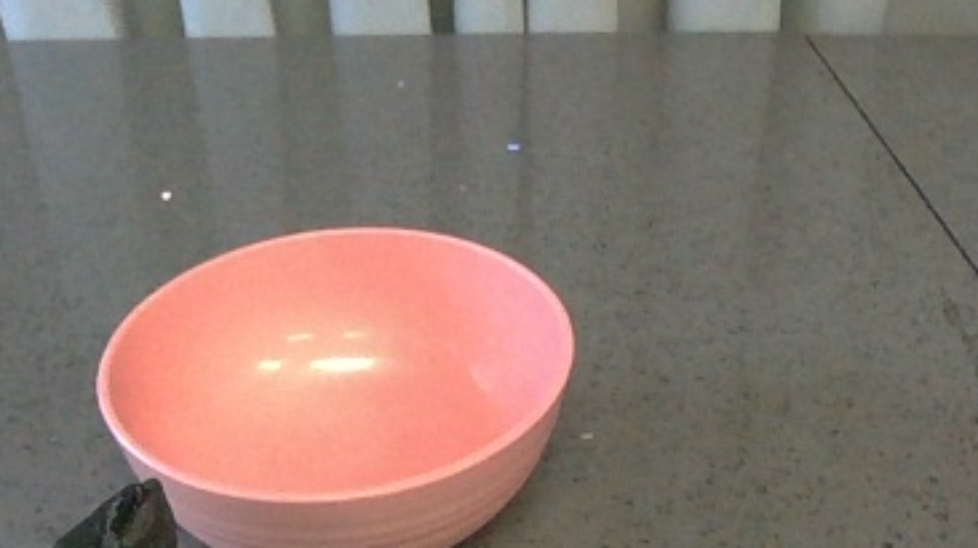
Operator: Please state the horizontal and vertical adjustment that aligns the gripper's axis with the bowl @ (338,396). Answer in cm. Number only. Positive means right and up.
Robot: (-5.9, -15.2)
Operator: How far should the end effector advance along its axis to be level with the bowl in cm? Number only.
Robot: 21.6
